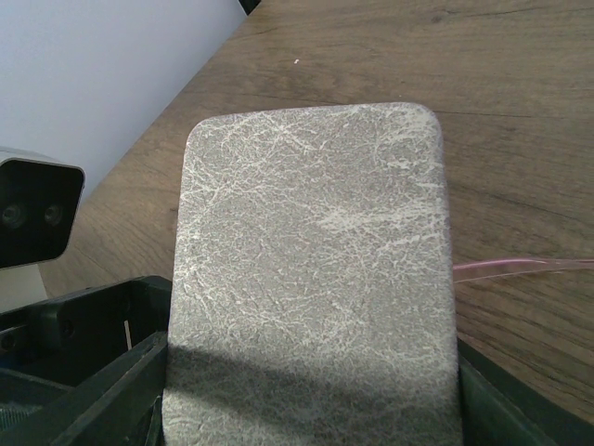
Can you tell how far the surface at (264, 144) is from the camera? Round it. 9 cm.
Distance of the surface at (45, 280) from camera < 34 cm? No.
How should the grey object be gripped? Hold it by two opposite sides with a gentle, even squeeze, in case it dents or its surface scuffs.
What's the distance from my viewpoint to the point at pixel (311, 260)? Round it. 8 cm.
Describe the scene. A boxy grey object with a pale, crackled texture fills the middle of the view, close to the camera. Behind it is a brown wood-grain surface with a thin pinkish strip on the right, and a plain pale area fills the upper left. Black gripper parts show along the left and bottom edges.
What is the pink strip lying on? The thin pink strip is lying on the brown wood-grain surface.
